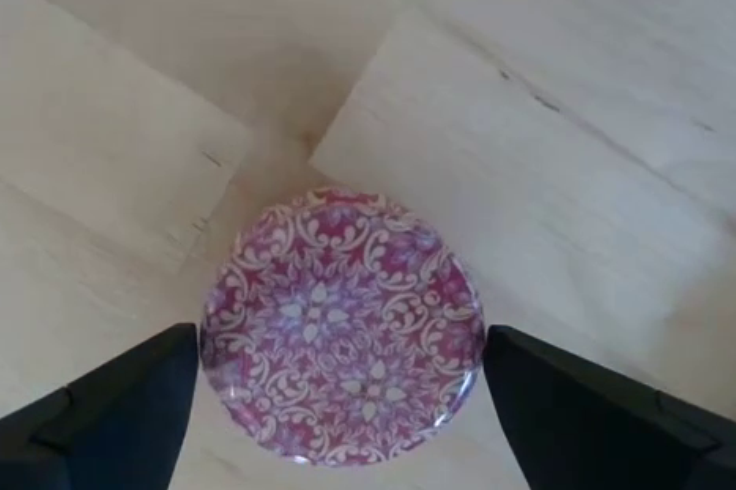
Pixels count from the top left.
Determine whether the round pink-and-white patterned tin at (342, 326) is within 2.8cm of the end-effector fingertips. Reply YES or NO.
YES
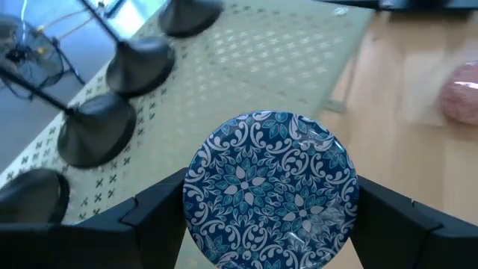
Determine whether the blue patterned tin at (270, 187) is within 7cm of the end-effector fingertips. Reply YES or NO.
YES
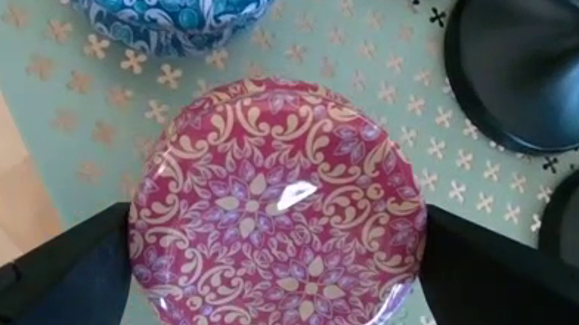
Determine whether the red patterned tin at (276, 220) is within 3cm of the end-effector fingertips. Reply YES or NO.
YES
